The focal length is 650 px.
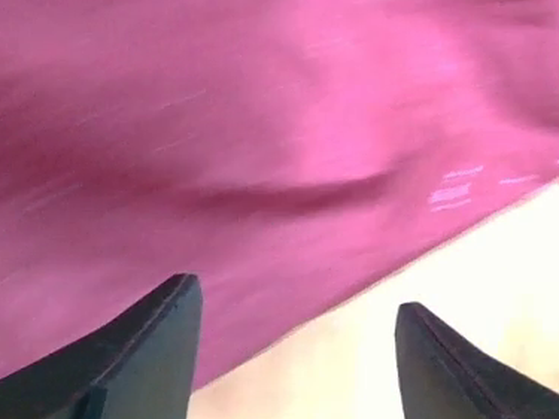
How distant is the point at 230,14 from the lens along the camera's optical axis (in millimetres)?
215

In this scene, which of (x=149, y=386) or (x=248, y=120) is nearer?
(x=149, y=386)

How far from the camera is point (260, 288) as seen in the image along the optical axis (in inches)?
9.87

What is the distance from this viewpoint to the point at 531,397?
0.290 feet

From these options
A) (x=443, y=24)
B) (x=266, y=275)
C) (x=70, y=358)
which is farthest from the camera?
(x=266, y=275)

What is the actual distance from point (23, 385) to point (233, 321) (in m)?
0.166

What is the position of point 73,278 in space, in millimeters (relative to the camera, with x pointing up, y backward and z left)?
(-25, -236, 75)

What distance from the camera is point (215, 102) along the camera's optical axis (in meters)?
0.223

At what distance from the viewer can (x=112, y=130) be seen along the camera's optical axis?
0.222 meters

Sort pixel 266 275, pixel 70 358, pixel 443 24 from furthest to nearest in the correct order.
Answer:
pixel 266 275
pixel 443 24
pixel 70 358

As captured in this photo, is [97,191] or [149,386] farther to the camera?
[97,191]

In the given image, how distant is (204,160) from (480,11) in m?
0.109

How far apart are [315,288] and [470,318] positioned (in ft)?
0.225

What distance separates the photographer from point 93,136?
22.3 centimetres

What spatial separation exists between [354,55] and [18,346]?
0.534 ft

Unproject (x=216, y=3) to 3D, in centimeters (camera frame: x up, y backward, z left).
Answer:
(6.7, -21.3, 2.1)

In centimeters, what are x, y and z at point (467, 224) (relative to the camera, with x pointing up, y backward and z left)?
(-0.6, -25.1, -7.4)

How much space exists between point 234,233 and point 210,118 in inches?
1.74

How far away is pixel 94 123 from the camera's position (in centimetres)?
22.1

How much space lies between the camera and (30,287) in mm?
235

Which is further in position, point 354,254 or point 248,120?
point 354,254

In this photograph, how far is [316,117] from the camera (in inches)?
8.98

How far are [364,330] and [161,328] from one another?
14.8 cm
